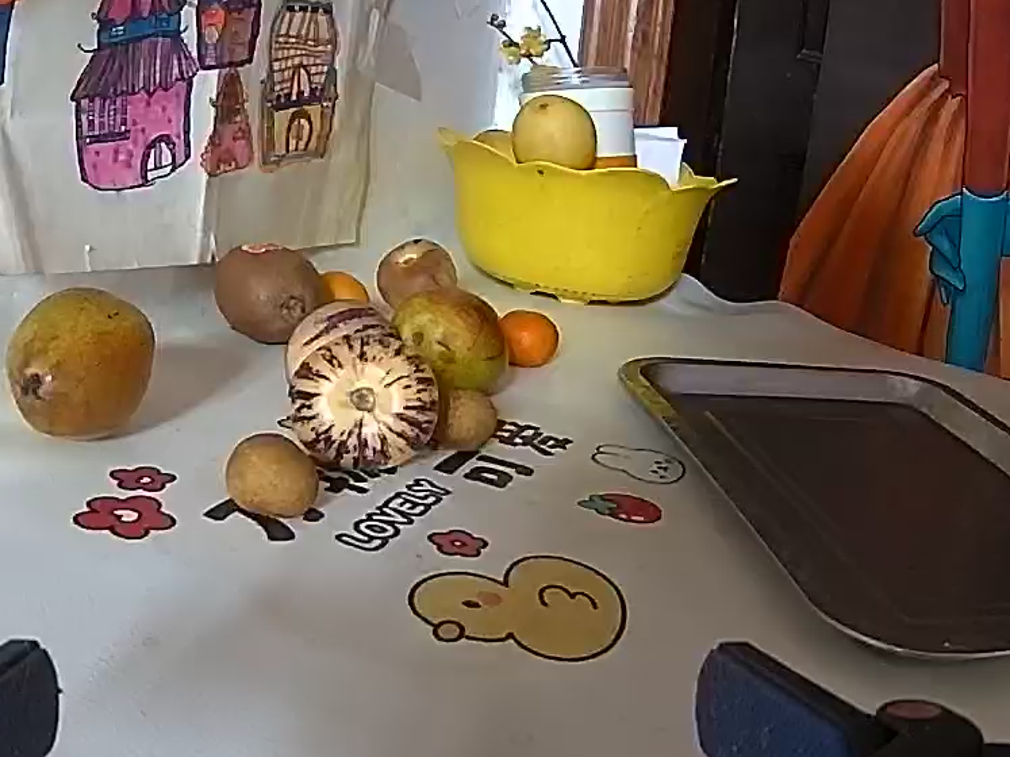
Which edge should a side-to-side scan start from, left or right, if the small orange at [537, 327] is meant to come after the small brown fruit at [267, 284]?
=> left
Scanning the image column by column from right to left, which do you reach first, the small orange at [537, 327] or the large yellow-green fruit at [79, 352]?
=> the small orange
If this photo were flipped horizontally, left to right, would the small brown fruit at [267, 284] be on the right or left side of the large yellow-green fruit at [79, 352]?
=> left
